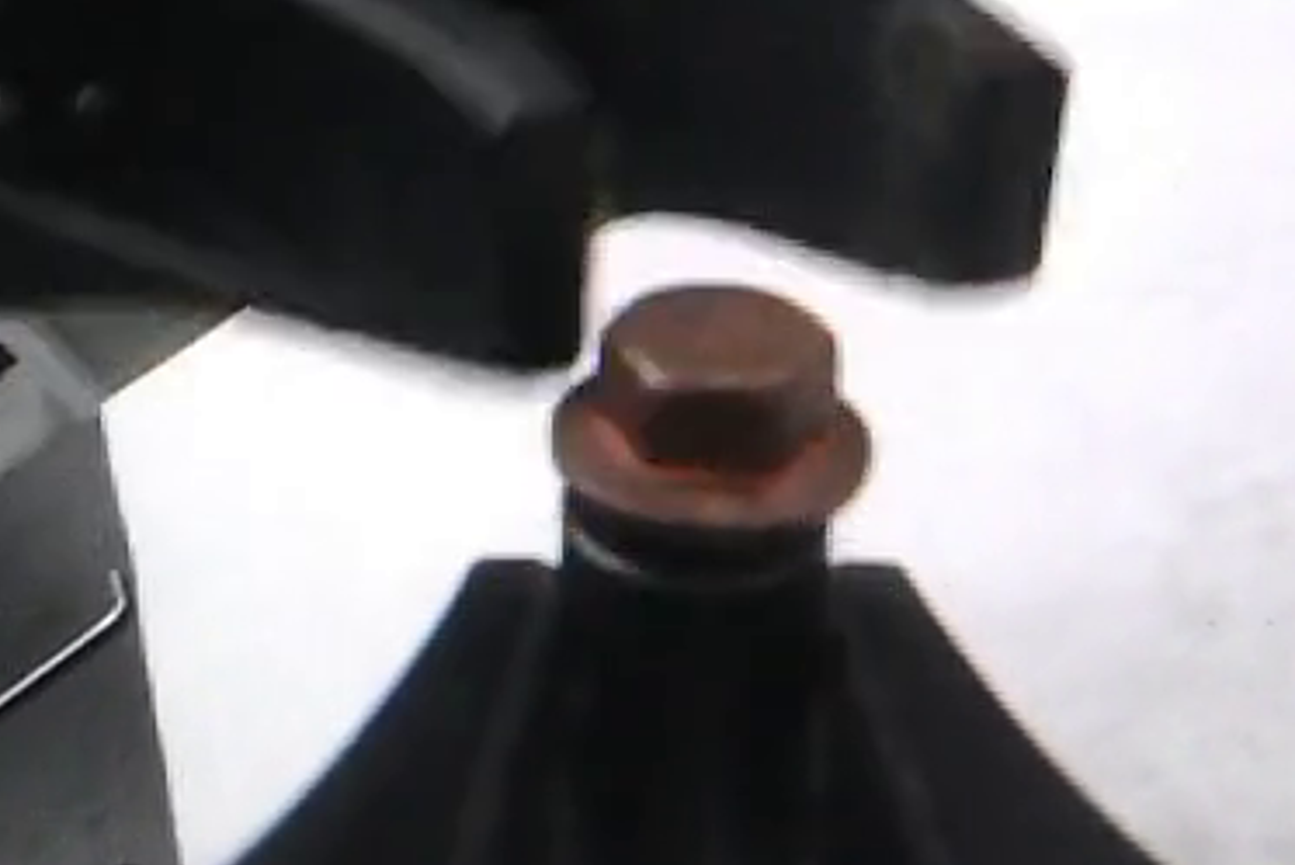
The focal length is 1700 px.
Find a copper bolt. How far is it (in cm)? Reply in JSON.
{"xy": [713, 422], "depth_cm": 10.2}
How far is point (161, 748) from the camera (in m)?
0.57
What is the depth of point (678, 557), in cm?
10.2
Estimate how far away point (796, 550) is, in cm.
10.3
